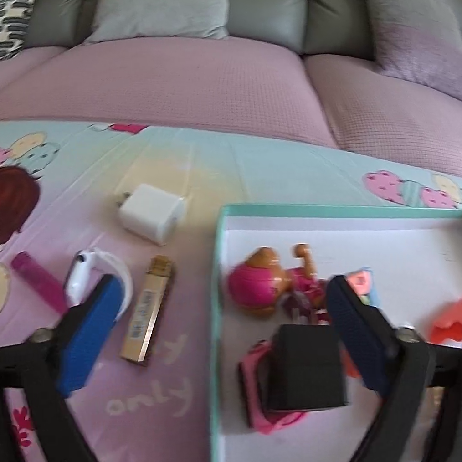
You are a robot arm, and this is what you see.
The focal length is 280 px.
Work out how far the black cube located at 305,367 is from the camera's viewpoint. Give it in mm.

approximately 124 millimeters

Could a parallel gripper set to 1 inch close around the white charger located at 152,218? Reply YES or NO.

NO

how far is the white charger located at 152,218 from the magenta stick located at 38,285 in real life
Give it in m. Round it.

approximately 0.11 meters

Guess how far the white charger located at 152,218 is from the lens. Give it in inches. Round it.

approximately 9 inches

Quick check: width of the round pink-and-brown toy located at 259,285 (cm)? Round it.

approximately 4 centimeters

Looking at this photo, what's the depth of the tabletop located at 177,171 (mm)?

approximately 287 millimeters

